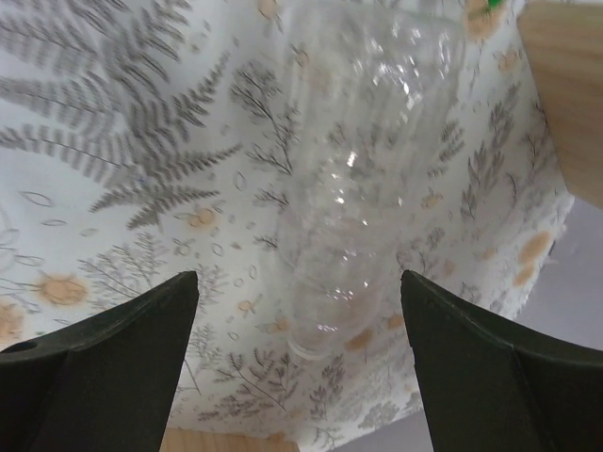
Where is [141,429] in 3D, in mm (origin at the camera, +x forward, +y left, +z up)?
(98, 43, -53)

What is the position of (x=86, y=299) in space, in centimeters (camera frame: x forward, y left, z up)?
(20.1, 11.8, -3.8)

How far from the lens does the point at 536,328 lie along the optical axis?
1.539 feet

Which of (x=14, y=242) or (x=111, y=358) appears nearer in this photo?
(x=111, y=358)

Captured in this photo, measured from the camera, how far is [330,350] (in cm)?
32.4

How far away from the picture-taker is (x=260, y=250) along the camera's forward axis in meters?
0.23

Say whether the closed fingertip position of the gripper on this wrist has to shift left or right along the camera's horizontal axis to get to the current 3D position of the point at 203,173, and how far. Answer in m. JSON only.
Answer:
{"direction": "left", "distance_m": 0.049}

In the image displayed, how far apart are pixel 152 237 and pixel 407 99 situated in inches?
6.36

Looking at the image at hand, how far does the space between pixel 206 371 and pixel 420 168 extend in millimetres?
211

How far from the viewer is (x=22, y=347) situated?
0.242 ft

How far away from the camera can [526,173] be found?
0.966 ft

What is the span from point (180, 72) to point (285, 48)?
0.05 metres

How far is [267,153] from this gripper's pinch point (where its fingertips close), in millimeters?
77

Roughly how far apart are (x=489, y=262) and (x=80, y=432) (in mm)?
354

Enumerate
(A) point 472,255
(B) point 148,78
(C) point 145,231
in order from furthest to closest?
(A) point 472,255
(C) point 145,231
(B) point 148,78

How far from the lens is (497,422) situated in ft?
0.25

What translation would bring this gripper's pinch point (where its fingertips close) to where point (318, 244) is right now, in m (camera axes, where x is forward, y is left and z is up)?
(0.098, -0.013, 0.010)

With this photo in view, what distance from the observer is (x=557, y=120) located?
256mm

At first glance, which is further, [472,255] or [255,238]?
[472,255]

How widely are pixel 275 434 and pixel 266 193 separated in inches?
10.97

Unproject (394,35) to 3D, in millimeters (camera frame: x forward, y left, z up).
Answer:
(186, -47, 99)

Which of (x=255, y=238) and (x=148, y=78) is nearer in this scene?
(x=148, y=78)

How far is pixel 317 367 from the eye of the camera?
33.1 centimetres

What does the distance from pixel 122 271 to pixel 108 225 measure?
3.0 cm

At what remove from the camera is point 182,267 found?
0.703 ft

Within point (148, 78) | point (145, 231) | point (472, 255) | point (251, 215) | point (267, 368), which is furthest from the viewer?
point (472, 255)

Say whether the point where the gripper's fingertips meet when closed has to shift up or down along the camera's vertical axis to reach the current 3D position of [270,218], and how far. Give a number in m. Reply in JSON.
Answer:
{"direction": "up", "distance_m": 0.026}
